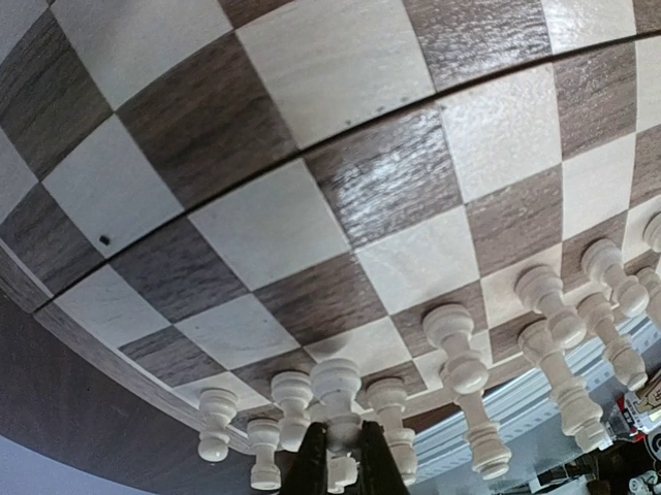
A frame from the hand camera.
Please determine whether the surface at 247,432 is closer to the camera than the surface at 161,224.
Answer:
No
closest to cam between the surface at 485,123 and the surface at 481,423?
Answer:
The surface at 485,123
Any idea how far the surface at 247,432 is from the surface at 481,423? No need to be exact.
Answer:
About 111 mm
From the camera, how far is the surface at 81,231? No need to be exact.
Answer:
About 74 mm
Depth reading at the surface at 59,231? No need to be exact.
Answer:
About 73 mm
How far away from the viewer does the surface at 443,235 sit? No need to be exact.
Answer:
About 88 mm
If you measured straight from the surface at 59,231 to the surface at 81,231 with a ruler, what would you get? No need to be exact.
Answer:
About 8 mm
